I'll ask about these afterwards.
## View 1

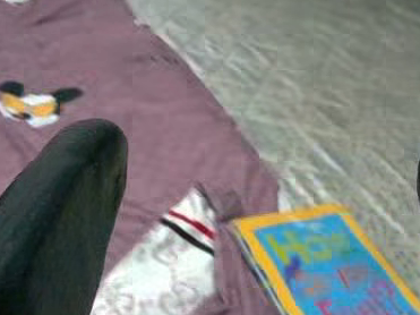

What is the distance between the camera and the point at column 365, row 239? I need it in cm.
53.5 centimeters
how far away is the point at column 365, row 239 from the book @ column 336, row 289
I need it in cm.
9.9 centimeters
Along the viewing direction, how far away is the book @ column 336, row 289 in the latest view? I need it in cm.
46.2 centimeters
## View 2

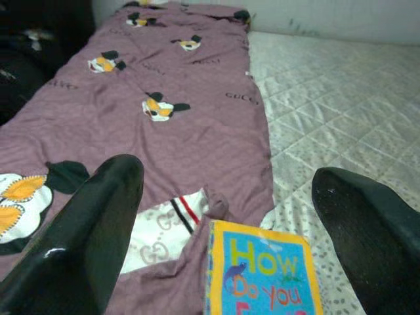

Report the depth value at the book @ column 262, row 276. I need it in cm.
36.6 centimeters
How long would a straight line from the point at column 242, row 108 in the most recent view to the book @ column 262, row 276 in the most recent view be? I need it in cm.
45.1 centimeters
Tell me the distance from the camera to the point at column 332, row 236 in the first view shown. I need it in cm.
52.1 centimeters
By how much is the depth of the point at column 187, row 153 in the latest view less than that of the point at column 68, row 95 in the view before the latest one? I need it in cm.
16.8 centimeters
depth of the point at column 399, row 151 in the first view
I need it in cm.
70.2 centimeters
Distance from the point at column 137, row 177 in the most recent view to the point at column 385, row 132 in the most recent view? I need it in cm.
80.1 centimeters
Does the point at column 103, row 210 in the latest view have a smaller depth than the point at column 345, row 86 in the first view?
Yes
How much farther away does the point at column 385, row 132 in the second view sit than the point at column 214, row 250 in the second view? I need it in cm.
34.9 centimeters
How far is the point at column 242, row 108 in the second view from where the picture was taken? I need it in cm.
70.8 centimeters
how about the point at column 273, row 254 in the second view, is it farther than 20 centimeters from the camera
Yes
